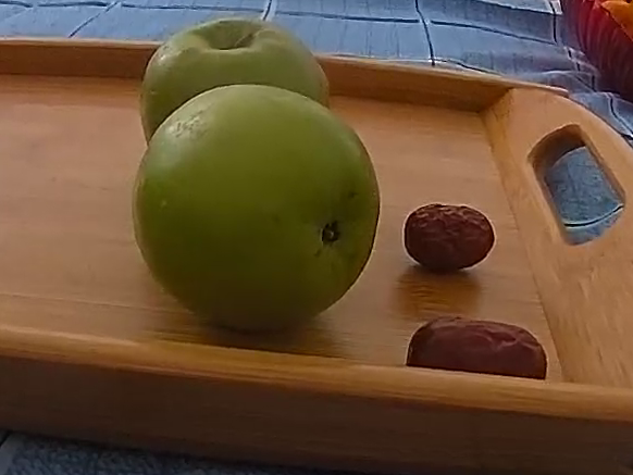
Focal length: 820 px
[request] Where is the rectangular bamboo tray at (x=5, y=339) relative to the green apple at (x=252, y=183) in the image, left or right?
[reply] Left.
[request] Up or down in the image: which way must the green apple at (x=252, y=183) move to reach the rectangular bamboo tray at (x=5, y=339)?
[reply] Down.
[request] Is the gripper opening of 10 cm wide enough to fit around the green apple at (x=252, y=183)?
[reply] Yes.
